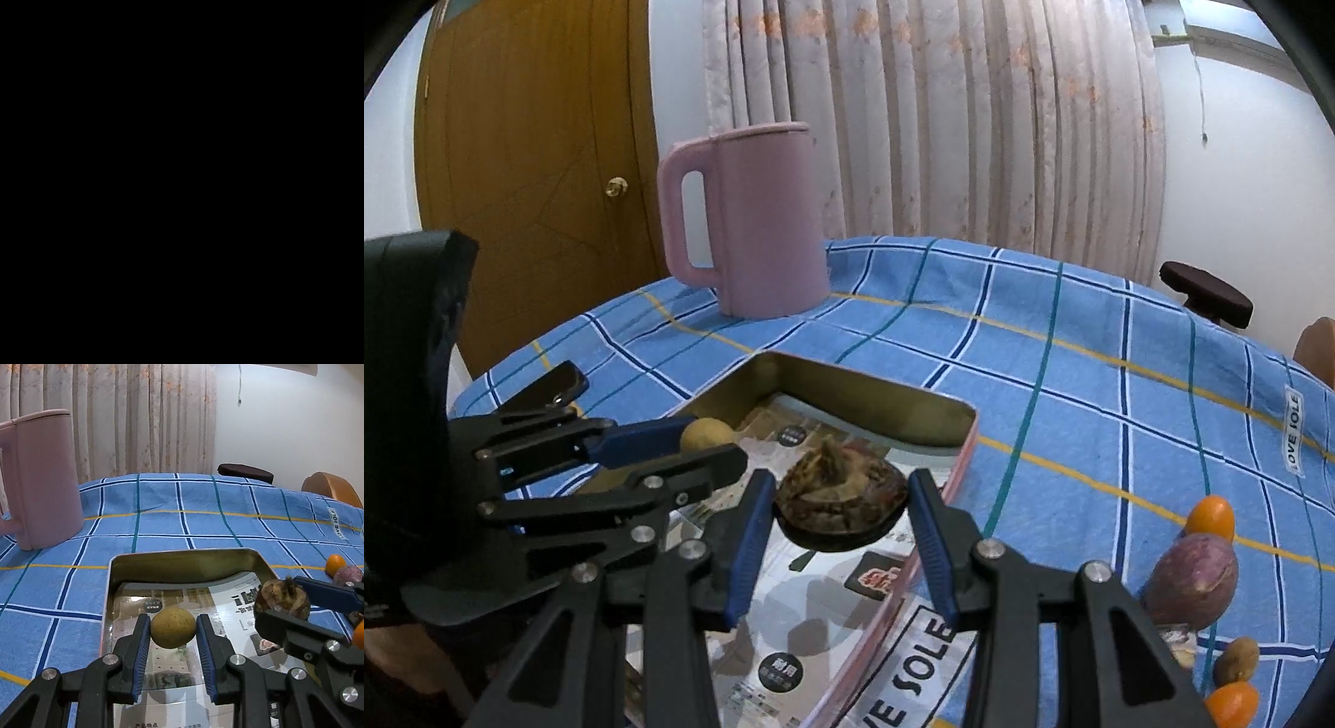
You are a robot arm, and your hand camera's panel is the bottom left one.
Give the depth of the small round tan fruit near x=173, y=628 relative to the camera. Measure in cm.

10.7 cm

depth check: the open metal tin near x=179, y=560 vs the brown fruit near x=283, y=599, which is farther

the open metal tin

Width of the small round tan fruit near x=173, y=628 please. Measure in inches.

1.0 in

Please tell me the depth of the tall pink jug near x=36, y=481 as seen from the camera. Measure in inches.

9.0 in

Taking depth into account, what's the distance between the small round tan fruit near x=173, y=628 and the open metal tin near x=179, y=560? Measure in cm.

10.3 cm

